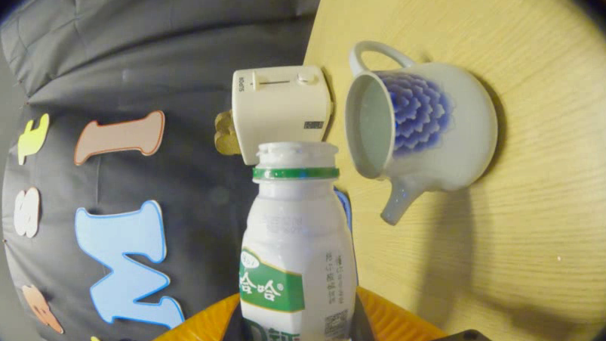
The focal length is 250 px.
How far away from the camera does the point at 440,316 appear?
5.96 inches

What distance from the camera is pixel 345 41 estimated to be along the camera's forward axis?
12.81 inches

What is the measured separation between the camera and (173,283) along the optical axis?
44.6cm

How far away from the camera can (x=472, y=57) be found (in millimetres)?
119

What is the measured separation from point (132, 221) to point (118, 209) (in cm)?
6.1

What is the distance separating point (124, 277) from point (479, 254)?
27.13 inches

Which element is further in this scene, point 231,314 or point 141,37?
point 141,37

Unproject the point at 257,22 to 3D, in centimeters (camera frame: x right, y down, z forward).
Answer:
(-11.9, -47.5, 54.9)

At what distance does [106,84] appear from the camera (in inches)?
21.30

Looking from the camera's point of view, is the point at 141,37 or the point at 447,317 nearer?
the point at 447,317

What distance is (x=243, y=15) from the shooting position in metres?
0.519

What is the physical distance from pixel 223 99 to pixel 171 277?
515 millimetres

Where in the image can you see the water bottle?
[297, 273]

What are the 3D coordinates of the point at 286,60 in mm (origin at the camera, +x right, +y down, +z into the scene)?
(-42, -343, 600)

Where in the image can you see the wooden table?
[531, 228]

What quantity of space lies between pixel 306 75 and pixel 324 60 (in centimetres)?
10.3

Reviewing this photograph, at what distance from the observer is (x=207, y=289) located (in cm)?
45.4

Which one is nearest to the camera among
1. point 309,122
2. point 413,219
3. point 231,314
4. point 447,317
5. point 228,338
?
point 228,338

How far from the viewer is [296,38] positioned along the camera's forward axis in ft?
1.923
